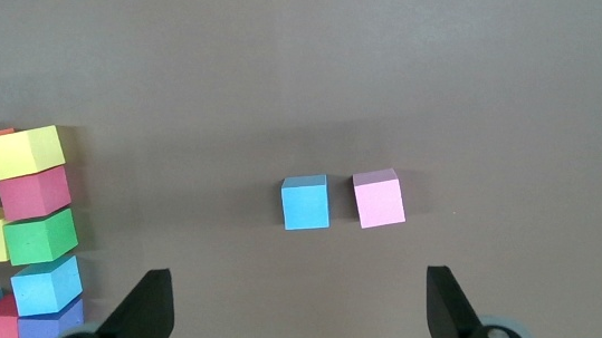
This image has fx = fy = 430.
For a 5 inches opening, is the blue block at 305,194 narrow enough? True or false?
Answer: True
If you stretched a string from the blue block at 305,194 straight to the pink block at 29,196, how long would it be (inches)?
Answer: 15.1 inches
